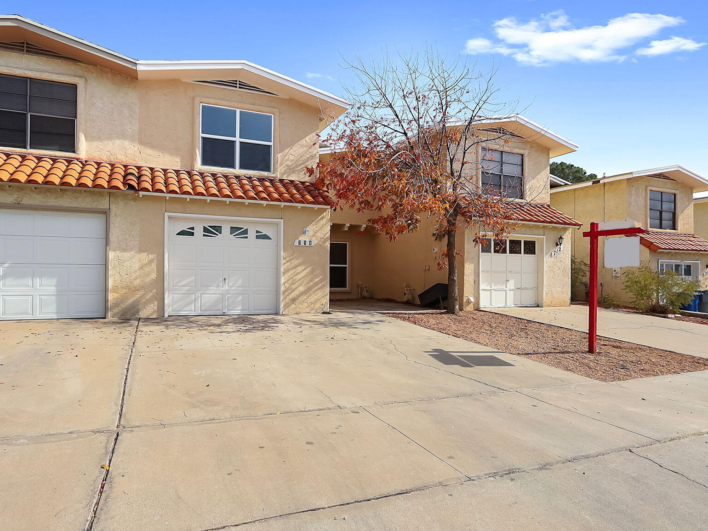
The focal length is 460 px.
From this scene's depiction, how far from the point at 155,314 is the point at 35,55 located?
6299mm

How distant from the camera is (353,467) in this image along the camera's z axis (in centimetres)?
363

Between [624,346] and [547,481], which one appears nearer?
[547,481]

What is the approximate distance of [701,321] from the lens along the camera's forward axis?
14.8m

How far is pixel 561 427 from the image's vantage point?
15.9 feet

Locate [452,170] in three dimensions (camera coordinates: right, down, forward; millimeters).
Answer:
(2498, -2431, 11881)

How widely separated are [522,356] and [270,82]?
8.76 m

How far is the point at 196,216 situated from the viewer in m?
10.6

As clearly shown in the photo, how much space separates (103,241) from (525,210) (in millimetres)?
12575

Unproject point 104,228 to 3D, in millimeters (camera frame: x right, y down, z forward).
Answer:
(-5590, -823, 9918)

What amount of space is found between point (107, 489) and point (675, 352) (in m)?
10.3

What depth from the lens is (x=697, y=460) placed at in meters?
4.21

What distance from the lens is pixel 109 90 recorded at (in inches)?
412

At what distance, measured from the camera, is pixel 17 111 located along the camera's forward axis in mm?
9717

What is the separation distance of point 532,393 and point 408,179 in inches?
242

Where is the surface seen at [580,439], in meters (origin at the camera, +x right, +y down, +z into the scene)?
(2.21, 1.71, 4.56)

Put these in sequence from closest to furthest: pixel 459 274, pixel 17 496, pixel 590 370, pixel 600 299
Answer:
pixel 17 496 < pixel 590 370 < pixel 459 274 < pixel 600 299

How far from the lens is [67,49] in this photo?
982 cm

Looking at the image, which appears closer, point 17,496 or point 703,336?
point 17,496

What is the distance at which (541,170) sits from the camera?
1653cm

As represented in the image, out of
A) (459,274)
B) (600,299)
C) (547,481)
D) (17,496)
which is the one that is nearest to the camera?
(17,496)

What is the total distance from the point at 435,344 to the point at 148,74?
29.2 ft

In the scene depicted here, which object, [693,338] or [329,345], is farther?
[693,338]
